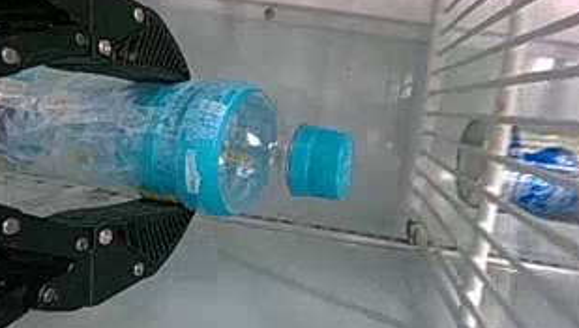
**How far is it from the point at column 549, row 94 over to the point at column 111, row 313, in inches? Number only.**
14.6

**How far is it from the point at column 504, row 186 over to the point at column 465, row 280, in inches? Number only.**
2.0

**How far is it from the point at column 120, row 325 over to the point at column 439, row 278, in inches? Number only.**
7.0

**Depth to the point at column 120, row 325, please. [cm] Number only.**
18.8

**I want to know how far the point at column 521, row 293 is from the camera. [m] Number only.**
0.281

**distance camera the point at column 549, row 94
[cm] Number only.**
34.4

